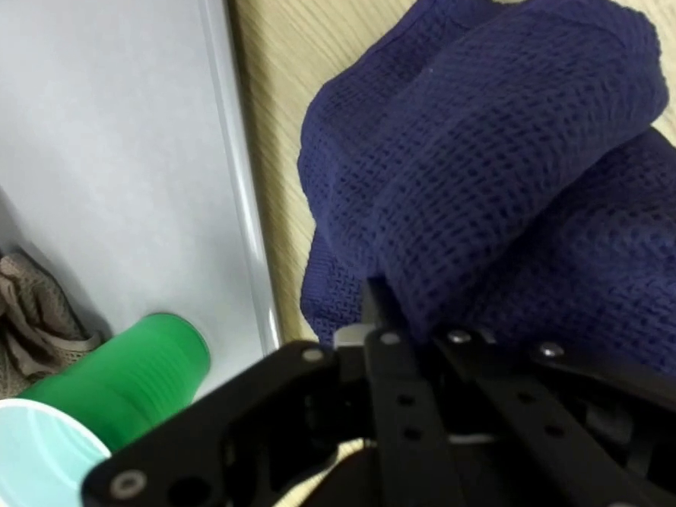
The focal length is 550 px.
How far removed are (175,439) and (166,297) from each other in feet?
0.89

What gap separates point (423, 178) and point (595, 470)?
0.08 meters

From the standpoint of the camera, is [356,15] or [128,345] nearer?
[356,15]

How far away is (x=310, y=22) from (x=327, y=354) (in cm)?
20.1

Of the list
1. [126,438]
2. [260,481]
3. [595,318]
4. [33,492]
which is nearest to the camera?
[260,481]

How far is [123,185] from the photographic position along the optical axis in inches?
12.82

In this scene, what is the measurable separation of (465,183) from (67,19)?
0.26m

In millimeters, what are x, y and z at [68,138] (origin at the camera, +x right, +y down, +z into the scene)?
(-162, -69, 323)

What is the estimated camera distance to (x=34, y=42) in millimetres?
304

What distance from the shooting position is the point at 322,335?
1.026 feet

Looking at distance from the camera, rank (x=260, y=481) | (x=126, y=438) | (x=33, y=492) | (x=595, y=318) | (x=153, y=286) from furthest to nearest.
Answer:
(x=153, y=286) > (x=33, y=492) > (x=126, y=438) > (x=595, y=318) > (x=260, y=481)

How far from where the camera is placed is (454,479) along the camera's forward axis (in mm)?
78

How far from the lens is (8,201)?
352 mm

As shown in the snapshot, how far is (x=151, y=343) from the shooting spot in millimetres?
317

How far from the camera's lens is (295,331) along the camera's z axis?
33.8cm

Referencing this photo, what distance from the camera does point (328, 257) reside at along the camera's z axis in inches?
12.17

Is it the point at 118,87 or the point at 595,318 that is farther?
the point at 118,87

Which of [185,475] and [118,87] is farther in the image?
[118,87]

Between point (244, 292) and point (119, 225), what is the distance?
9.0 cm

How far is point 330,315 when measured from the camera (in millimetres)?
313

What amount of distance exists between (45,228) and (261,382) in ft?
1.00

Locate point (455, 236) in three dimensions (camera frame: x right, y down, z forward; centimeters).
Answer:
(2.8, -0.4, 13.7)

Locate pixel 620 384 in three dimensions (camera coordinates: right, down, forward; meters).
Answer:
(0.053, 0.025, 0.110)
